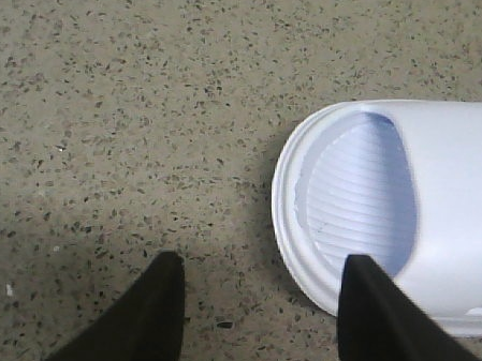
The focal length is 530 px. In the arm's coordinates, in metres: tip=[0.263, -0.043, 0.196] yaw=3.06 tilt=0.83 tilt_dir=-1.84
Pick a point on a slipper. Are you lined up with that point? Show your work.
Slipper: pixel (477, 201)
Where the gripper would land if it went straight down: (208, 332)
Error right in the image ≈ 0.086 m
Error up in the image ≈ 0.042 m
Image right, in the arm's axes = (cos(yaw), sin(yaw)) = (cos(3.06), sin(3.06)) = (-0.997, 0.082)
Image up, in the arm's axes = (-sin(yaw), cos(yaw)) = (-0.082, -0.997)
Move = error right × image right + error up × image up = 0.086 × (-0.997, 0.082) + 0.042 × (-0.082, -0.997) = (-0.089, -0.035) m
Goal = tip + move = (0.263, -0.043) + (-0.089, -0.035) = (0.174, -0.078) m
Distance to move = √((-0.089)² + (-0.035)²) = 0.096 m
Lined up (within 0.02 m)? 0.096 ≥ 0.02, so no
